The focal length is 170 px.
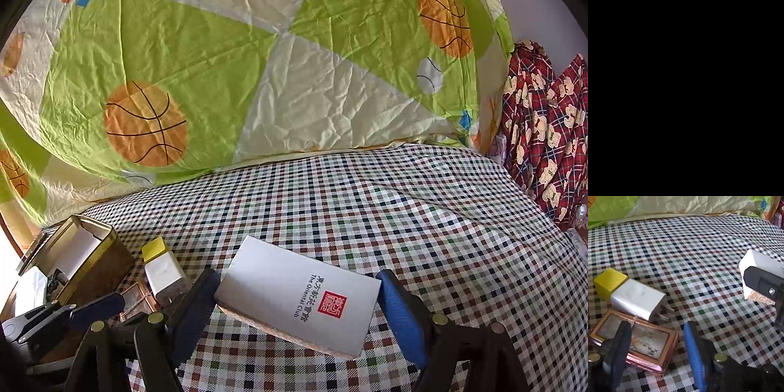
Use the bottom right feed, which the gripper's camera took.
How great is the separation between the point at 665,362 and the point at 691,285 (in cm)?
11.4

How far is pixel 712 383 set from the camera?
2.79 inches

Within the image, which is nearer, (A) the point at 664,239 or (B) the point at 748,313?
(B) the point at 748,313

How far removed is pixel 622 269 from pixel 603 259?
0.135ft

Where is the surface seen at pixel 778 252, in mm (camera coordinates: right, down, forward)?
(228, -94, 351)

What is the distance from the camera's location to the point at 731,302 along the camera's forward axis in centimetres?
20.8

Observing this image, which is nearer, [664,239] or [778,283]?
[778,283]

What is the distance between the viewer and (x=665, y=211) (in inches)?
13.43

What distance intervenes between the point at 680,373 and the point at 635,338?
50 mm

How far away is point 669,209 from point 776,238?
12.02 inches

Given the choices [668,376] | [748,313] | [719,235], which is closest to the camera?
[668,376]

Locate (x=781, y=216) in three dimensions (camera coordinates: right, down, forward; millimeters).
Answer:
(425, -312, 575)

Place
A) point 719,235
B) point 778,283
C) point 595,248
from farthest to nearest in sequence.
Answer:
point 719,235 → point 595,248 → point 778,283

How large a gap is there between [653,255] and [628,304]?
12.0cm

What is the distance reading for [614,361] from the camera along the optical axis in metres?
0.073

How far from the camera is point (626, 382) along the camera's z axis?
119 mm

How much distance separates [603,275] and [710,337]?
13.3 centimetres

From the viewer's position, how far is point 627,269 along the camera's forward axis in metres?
0.220

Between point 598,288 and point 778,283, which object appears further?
point 598,288

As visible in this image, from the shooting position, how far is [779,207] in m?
0.568

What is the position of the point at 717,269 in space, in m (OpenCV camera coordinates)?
(0.049, -0.036, 0.251)

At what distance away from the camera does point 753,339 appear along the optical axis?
173mm

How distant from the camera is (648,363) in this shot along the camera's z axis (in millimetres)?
119
